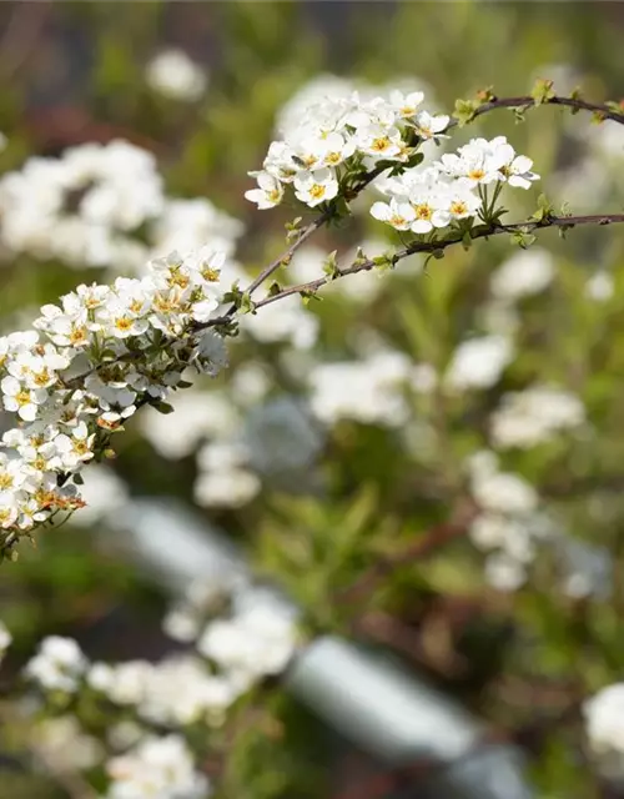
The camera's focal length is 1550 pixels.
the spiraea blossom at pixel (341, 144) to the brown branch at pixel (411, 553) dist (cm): 23.6
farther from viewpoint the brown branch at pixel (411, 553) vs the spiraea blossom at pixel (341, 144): brown branch
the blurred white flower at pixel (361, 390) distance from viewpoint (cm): 61.1
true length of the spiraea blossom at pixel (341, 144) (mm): 55
